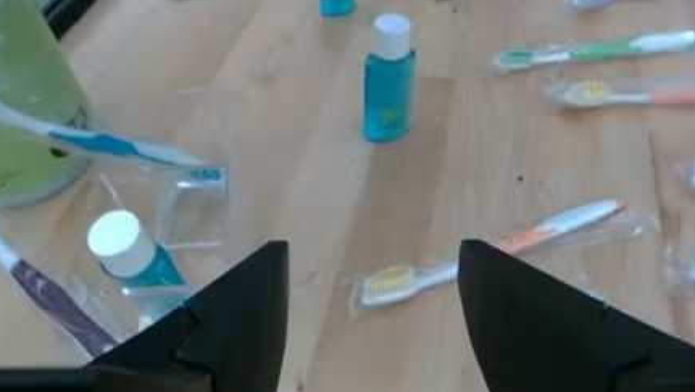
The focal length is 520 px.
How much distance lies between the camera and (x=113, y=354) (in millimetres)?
61

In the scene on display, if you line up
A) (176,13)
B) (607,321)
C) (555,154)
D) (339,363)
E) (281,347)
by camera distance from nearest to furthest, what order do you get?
(607,321)
(281,347)
(339,363)
(555,154)
(176,13)

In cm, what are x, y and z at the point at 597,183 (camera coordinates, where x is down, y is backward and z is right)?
(-0.9, -35.3, 16.5)

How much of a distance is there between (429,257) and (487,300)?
0.229 m

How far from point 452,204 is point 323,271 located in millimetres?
96

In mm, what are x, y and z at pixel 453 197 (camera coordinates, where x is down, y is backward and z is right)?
(1, -346, 69)

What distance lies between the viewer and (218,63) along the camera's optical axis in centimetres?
42.5

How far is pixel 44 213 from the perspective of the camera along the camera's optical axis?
338 millimetres

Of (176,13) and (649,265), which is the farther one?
(176,13)

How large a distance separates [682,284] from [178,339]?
1.070ft

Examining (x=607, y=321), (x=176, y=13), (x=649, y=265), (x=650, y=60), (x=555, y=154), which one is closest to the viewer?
(x=607, y=321)

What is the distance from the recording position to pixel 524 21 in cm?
45.5

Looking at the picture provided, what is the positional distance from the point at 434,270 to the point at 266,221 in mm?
109

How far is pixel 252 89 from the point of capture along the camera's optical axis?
0.406 meters

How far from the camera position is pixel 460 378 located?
279mm

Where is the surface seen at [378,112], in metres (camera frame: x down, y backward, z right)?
(-0.057, -0.354, 0.020)

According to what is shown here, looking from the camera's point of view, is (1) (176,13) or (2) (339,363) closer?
(2) (339,363)

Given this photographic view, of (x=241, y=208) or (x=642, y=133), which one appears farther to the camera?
(x=642, y=133)

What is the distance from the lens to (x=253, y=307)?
75mm

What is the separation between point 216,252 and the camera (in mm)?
322

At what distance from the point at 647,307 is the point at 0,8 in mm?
386

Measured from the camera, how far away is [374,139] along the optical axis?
1.221 feet

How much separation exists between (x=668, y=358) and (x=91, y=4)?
53.9 centimetres
